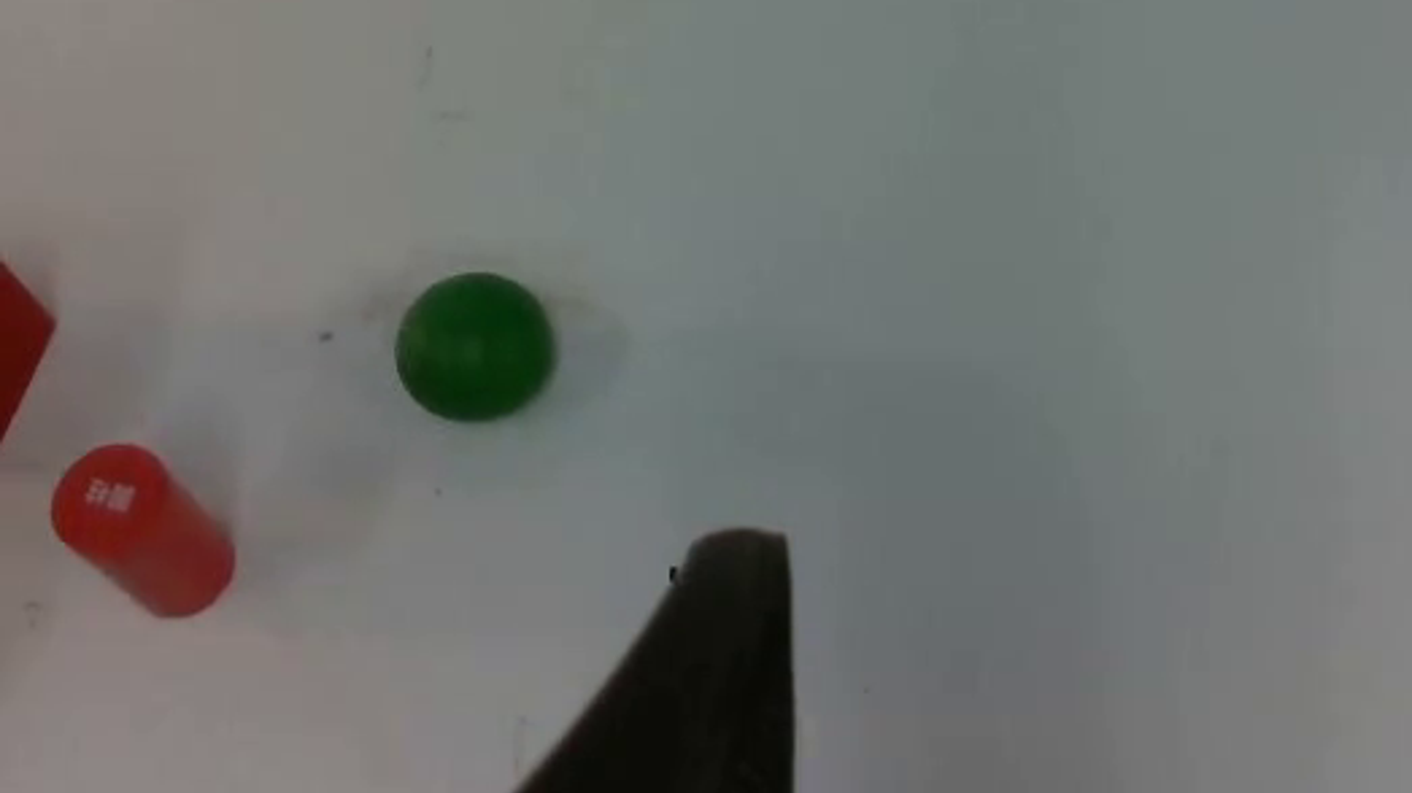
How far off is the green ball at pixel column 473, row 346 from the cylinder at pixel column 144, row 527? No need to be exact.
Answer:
Somewhere around 9 cm.
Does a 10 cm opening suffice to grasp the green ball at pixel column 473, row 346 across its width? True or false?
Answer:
True
